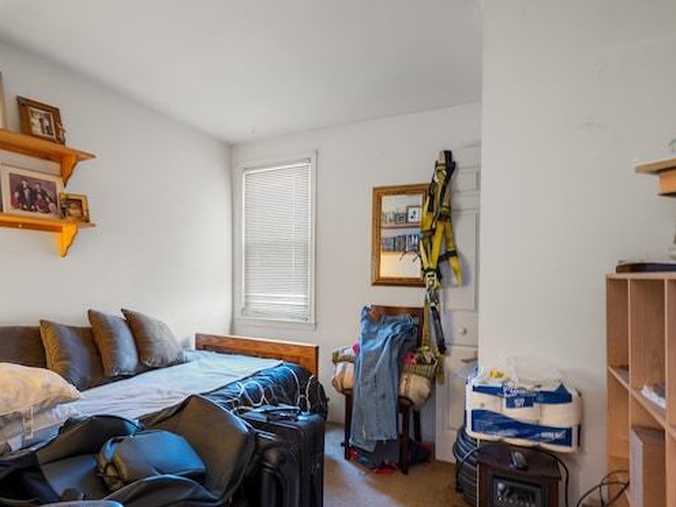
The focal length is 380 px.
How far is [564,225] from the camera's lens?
68.7 inches

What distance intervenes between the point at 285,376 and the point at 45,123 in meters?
2.20

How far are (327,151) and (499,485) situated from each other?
9.37 ft

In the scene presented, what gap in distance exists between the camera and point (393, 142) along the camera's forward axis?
3.35 m

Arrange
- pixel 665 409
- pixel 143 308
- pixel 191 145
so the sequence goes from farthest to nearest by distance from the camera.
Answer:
pixel 191 145 → pixel 143 308 → pixel 665 409

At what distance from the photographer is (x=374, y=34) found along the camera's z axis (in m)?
2.23

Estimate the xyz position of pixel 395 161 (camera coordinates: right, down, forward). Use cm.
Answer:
(46, -75, 333)

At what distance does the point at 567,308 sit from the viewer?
172 centimetres

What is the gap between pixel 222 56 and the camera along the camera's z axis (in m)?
2.38

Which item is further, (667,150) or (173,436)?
(667,150)

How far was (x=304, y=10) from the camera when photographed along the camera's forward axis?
199cm

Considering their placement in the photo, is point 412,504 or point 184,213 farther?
point 184,213

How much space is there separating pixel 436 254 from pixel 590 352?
1.33 m

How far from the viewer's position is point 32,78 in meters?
2.23

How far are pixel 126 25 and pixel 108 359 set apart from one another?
1.92 metres

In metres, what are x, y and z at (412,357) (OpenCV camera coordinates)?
(0.52, 0.76, 2.80)

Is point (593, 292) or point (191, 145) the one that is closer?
point (593, 292)

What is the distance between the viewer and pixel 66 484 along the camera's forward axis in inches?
38.9

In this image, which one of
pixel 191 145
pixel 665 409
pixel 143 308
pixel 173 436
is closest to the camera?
pixel 665 409

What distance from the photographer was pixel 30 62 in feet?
7.35

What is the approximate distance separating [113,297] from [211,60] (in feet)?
5.88

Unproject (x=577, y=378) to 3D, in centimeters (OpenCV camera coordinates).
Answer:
(99, 53, 168)

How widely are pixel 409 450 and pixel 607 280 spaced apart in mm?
1785
